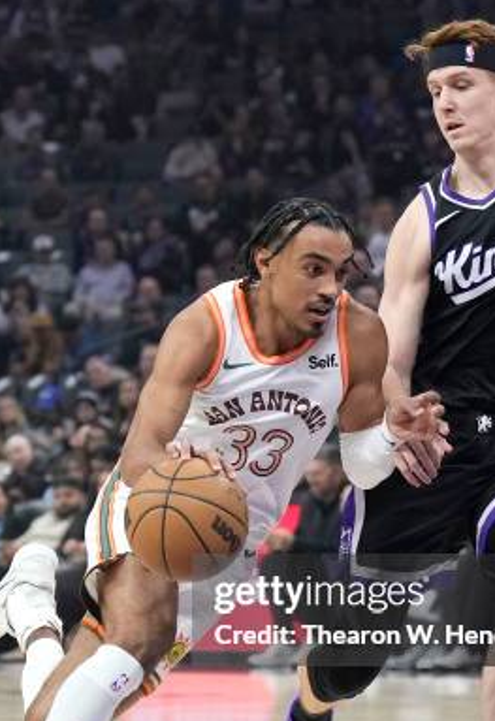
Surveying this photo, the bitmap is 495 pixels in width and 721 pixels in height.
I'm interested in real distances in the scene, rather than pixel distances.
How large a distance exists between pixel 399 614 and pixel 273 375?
3.26 ft

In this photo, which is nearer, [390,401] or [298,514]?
[390,401]

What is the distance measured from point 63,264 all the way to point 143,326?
2.61m

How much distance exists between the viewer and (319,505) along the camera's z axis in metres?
16.9

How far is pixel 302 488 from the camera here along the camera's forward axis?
17.5 metres

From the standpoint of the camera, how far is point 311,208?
6.66 meters

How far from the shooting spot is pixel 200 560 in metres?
5.97

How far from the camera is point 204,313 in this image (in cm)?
656

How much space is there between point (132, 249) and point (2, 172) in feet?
10.9

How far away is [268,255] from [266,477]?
613 millimetres

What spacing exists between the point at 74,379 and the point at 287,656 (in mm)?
5497

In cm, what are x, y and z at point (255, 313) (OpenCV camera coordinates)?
(2, -13, 665)

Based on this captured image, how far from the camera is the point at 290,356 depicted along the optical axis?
6634 mm

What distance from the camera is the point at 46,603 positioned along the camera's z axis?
23.5 ft

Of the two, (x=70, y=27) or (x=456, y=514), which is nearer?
(x=456, y=514)

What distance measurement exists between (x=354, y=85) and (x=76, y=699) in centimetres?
1903

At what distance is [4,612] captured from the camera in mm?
7296

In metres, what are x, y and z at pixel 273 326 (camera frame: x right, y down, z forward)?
(0.07, -0.09, 6.62)

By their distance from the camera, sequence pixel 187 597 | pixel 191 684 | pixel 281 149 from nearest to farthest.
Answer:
pixel 187 597 < pixel 191 684 < pixel 281 149

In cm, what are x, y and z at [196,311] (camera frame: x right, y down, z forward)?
(-13, -13, 656)

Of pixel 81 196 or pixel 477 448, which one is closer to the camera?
pixel 477 448

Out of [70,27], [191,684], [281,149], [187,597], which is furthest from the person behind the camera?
[70,27]

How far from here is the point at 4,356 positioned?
23136 mm
